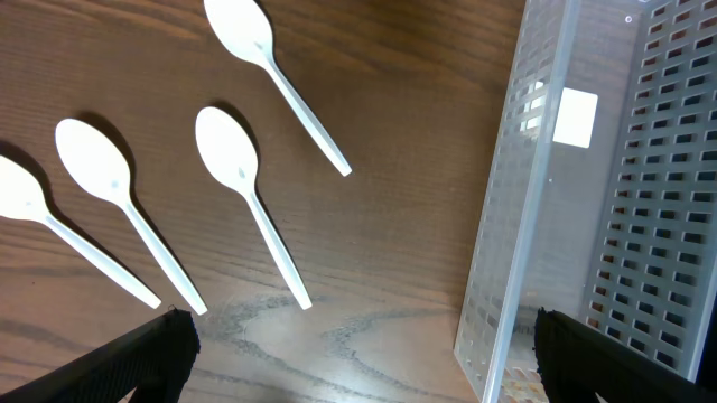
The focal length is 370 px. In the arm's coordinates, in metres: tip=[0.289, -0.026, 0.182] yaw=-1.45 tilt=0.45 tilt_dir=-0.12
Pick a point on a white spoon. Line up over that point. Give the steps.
White spoon: pixel (238, 18)
Going straight down, the gripper lands at: (332, 238)
Gap right in the picture ≈ -0.070 m
Gap up in the picture ≈ 0.163 m
Picture right, in the arm's axes = (cos(yaw), sin(yaw)) = (cos(-1.45), sin(-1.45)) = (0.121, -0.993)
Picture up, in the arm's axes = (-sin(yaw), cos(yaw)) = (0.993, 0.121)
Move = gap right · picture right + gap up · picture up = -0.070 · (0.121, -0.993) + 0.163 · (0.993, 0.121) = (0.153, 0.089) m
Goal = tip + move = (0.289, -0.026) + (0.153, 0.089) = (0.442, 0.063) m
Length of the move = √(0.153² + 0.089²) = 0.177 m
Lined up before moving (within 0.02 m)? 0.177 ≥ 0.02, so no
